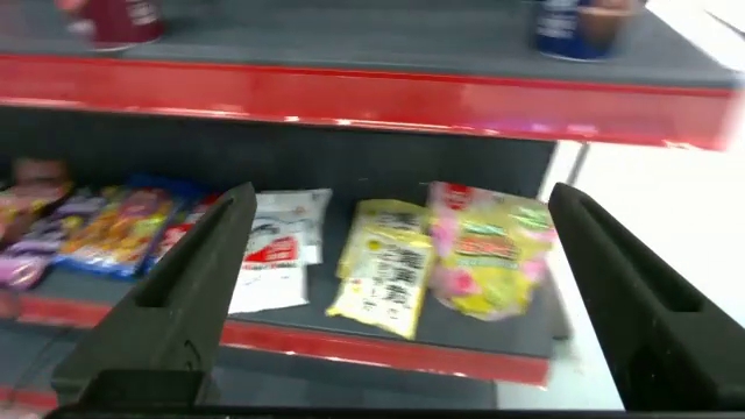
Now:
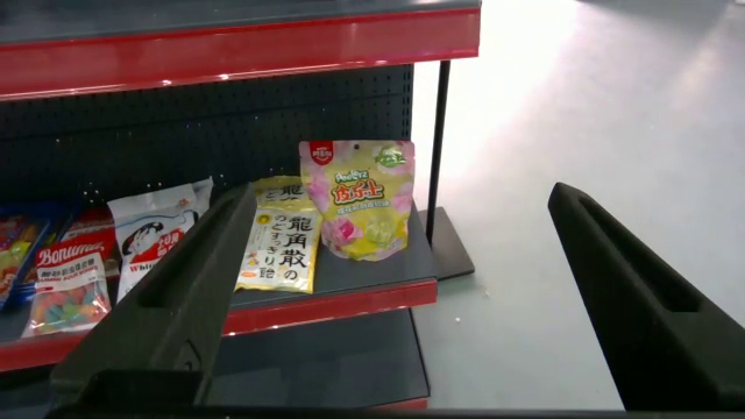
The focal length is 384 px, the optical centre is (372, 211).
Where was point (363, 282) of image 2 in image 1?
[467, 342]
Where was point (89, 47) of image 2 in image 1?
[284, 76]
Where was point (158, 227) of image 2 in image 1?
[275, 230]
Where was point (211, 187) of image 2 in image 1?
[328, 199]
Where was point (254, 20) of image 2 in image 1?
[460, 72]
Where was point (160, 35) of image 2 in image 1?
[356, 74]
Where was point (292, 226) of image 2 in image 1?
[401, 259]
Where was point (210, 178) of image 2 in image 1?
[330, 189]
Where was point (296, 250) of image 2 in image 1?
[402, 288]
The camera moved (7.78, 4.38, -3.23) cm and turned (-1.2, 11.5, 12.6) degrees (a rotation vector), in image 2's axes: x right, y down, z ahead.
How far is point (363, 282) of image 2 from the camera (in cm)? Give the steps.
Match in image 1: (467, 342)
Lens distortion: small
With the camera's turn undone = (467, 342) rotated by (1.2, -11.5, -12.6) degrees = (412, 314)
Parallax in x = 412 - 363 = 49 px
Pixels from centre = 412 - 372 = 40 px
Depth = (focal length * move right - pixels from centre * move ahead) / parallax = (384 * 7.78 - 40 * (-3.23)) / 49 = (2987.52 - (-129.2)) / 49 = 3116.72 / 49 = 63.6 cm
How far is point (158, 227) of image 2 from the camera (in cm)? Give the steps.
Match in image 1: (275, 230)
Lens distortion: small
With the camera's turn undone = (275, 230) rotated by (1.2, -11.5, -12.6) degrees = (195, 254)
Parallax in x = 195 - 158 = 37 px
Pixels from centre = 195 - 372 = -177 px
Depth = (focal length * move right - pixels from centre * move ahead) / parallax = (384 * 7.78 - (-177) * (-3.23)) / 37 = (2987.52 - 571.71) / 37 = 2415.81 / 37 = 65.3 cm
